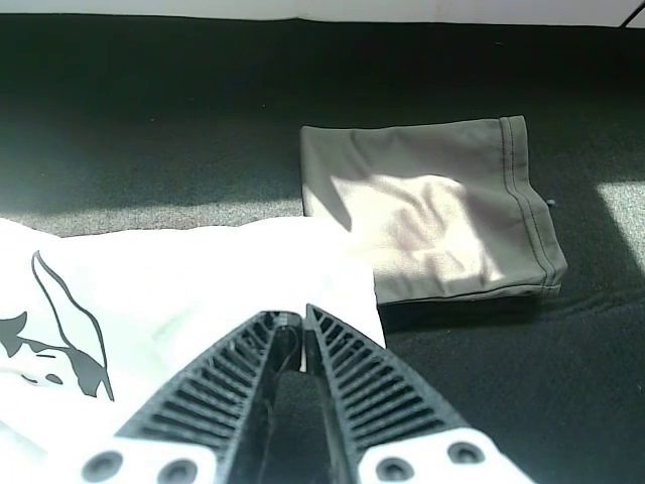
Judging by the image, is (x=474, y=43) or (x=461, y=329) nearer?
(x=461, y=329)

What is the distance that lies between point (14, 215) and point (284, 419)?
0.777 ft

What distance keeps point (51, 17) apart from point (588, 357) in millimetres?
516

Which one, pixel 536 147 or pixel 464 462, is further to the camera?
pixel 536 147

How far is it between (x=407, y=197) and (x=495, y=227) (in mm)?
66

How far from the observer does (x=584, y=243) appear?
0.37 metres

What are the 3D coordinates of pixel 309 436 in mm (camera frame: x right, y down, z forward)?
(-14, 121, 286)

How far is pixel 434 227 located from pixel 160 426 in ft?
0.88

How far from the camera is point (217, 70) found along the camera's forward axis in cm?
39.2

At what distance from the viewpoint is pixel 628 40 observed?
0.47 m

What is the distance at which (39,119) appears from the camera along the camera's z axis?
0.36m

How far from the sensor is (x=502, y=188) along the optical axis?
33.8 centimetres

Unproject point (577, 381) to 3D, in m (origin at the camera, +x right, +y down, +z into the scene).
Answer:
(0.171, 0.097, 0.319)

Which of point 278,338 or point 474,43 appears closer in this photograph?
point 278,338

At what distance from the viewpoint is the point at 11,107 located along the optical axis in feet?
1.17

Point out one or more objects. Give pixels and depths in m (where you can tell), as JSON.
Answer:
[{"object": "white shirt", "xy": [201, 292]}, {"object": "folded grey shirt", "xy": [429, 227], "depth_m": 0.329}]

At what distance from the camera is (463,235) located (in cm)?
32.4

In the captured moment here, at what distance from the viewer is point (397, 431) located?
0.09 metres
